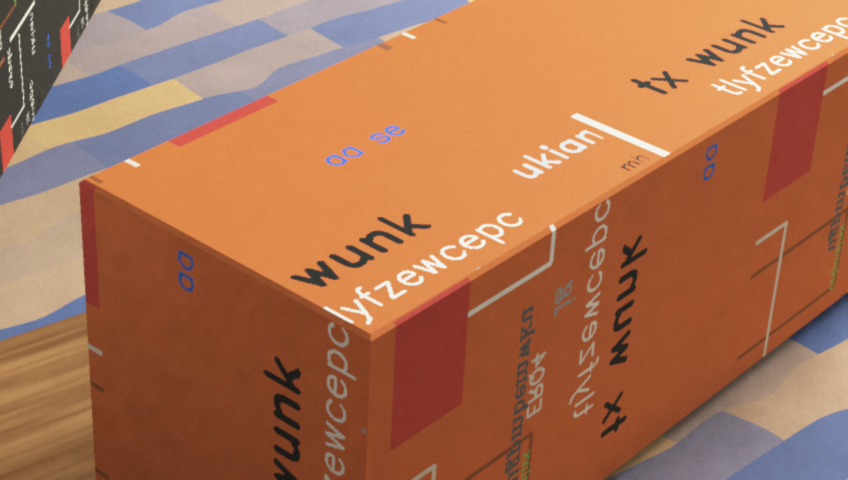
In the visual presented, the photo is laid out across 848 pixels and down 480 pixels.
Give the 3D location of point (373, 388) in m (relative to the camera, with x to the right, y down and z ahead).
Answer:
(-0.008, 0.025, 0.322)

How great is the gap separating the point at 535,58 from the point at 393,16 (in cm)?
19.7

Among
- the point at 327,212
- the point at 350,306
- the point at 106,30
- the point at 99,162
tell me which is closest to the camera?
the point at 350,306

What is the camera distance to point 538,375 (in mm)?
365

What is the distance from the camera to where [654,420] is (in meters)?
0.412

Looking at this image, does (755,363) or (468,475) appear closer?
(468,475)

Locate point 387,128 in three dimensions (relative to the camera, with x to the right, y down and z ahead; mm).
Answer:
(-7, -22, 376)

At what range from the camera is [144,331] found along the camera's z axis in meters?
0.359

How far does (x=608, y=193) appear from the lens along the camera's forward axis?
0.359 meters

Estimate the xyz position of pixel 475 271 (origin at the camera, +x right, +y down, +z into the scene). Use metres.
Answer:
(0.009, 0.005, 0.334)

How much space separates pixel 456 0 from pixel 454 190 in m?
0.260

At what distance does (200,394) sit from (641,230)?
9.0cm

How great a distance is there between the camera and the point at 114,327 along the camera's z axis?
36.6 cm

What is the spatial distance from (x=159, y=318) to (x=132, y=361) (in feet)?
0.052

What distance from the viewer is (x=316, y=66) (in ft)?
1.855

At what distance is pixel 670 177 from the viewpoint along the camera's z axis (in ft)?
1.231

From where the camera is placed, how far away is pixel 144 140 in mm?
523

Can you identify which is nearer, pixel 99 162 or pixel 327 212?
pixel 327 212

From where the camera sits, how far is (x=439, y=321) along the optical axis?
1.083 ft

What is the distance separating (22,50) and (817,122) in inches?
8.44

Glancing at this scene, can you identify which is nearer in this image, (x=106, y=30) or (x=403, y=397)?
(x=403, y=397)

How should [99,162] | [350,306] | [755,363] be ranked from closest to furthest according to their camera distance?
[350,306], [755,363], [99,162]

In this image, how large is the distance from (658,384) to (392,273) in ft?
0.314
